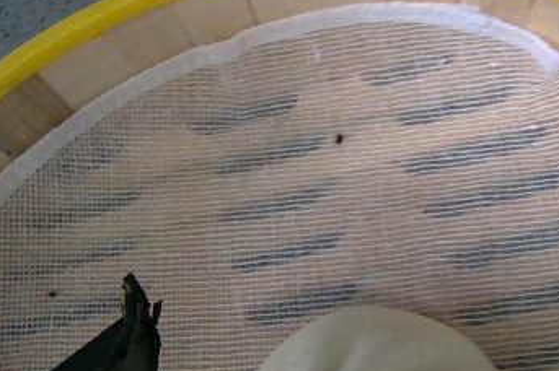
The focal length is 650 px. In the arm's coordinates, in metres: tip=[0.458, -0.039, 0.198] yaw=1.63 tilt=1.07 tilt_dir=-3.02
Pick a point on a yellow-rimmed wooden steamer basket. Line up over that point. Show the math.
Yellow-rimmed wooden steamer basket: at (349, 152)
Where the gripper would land: (419, 367)
Gap right in the image: about -0.016 m
Gap up in the image: about 0.062 m
Image right, in the arm's axes = (cos(yaw), sin(yaw)) = (cos(1.63), sin(1.63)) = (-0.059, 0.998)
Image up, in the arm's axes = (-sin(yaw), cos(yaw)) = (-0.998, -0.059)
Move = gap right * image right + gap up * image up = -0.016 * (-0.059, 0.998) + 0.062 * (-0.998, -0.059) = (-0.061, -0.020) m
New position = tip + move = (0.458, -0.039) + (-0.061, -0.020) = (0.397, -0.059) m
Length of the move = sqrt((-0.061)^2 + (-0.020)^2) = 0.064 m
Lined up to begin with (within 0.02 m)? 0.064 >= 0.02, so no
